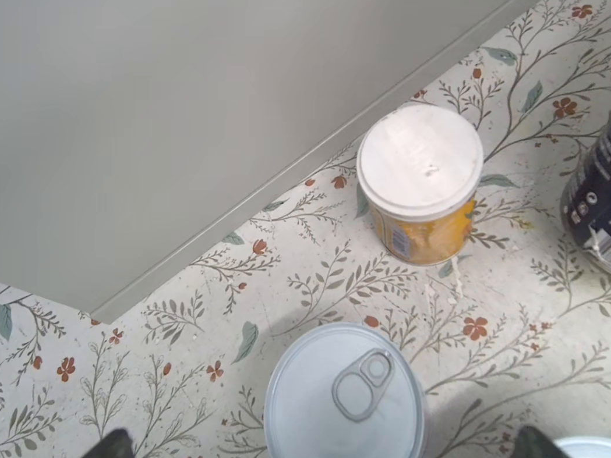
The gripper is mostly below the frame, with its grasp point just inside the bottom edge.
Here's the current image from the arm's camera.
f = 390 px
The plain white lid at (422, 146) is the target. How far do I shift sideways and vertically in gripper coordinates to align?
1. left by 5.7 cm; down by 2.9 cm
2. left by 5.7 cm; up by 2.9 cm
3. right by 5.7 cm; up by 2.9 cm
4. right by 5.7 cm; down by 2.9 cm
3. right by 5.7 cm; up by 2.9 cm
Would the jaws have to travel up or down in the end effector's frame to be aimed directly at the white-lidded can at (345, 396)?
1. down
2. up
1. down
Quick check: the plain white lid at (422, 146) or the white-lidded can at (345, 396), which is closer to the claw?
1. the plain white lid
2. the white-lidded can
2. the white-lidded can
